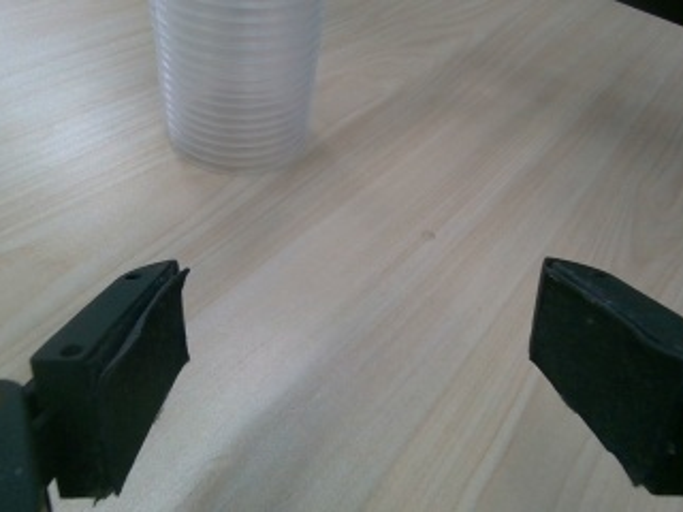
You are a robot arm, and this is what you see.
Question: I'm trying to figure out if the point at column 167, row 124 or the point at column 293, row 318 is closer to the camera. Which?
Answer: point at column 293, row 318

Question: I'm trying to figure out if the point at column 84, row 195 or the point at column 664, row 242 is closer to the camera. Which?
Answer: point at column 84, row 195

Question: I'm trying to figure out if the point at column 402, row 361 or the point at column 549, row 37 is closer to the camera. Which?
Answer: point at column 402, row 361

